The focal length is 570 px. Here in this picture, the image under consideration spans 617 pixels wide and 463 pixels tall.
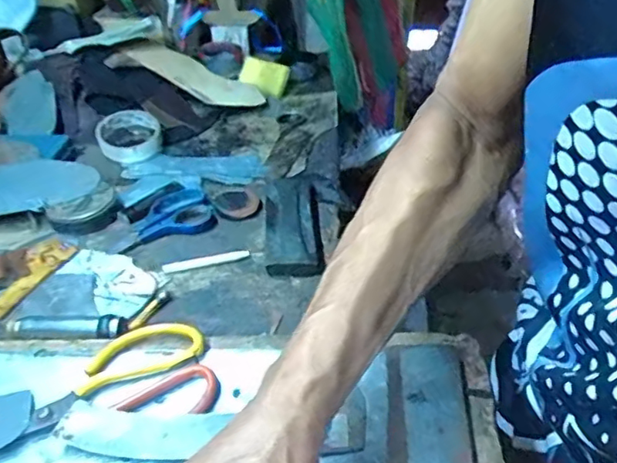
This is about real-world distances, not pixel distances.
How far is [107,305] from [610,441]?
42.3cm

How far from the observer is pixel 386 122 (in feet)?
3.55

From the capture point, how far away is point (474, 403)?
39.6cm

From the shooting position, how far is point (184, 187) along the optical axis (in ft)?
2.22

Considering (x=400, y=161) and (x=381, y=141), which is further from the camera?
(x=381, y=141)

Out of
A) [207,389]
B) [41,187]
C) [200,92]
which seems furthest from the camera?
[200,92]

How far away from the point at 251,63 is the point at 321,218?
0.41m

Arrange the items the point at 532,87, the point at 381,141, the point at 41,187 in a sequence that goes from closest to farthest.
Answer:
1. the point at 532,87
2. the point at 41,187
3. the point at 381,141

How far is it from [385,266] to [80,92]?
67.5 centimetres

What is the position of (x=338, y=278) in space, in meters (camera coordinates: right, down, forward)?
(0.018, 0.028, 0.340)

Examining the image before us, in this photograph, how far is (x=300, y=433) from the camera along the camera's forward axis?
0.951 ft

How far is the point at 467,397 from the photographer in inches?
15.66

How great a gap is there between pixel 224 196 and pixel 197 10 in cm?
50.1

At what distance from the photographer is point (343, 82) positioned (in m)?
0.89

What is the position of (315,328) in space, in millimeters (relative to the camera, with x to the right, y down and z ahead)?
(4, 55, 321)

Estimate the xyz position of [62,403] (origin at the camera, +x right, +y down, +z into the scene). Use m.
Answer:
(-0.178, 0.125, 0.414)

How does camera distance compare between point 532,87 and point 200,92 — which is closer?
point 532,87

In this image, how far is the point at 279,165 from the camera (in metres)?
0.76

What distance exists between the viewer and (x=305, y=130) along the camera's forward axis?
0.83 metres

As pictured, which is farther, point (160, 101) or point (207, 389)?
point (160, 101)

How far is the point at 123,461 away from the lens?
1.249 ft

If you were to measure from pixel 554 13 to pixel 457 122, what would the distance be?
0.14 metres

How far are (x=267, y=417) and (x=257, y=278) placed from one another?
0.888 feet
